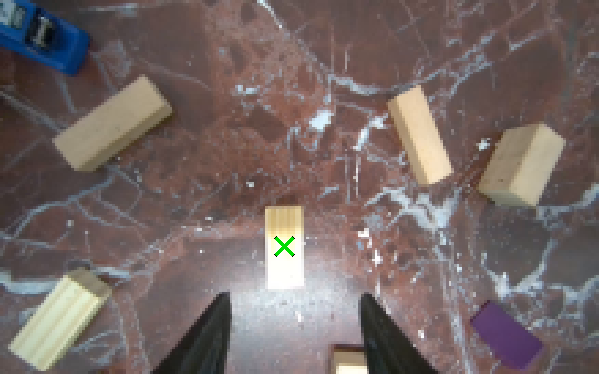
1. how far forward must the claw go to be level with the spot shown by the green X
2.6 in
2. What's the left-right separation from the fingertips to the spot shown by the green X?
0.3 in to the left
